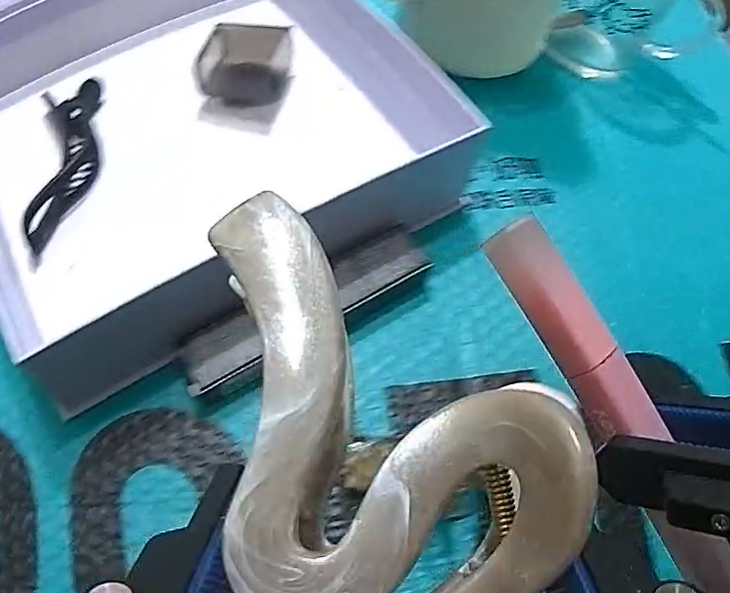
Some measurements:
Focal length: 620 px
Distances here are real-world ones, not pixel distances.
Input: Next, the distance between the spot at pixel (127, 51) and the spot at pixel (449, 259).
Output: Around 9.5 inches.
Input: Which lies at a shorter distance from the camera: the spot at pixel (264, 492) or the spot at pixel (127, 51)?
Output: Going with the spot at pixel (264, 492).
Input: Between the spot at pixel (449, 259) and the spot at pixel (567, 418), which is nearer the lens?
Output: The closer one is the spot at pixel (567, 418).
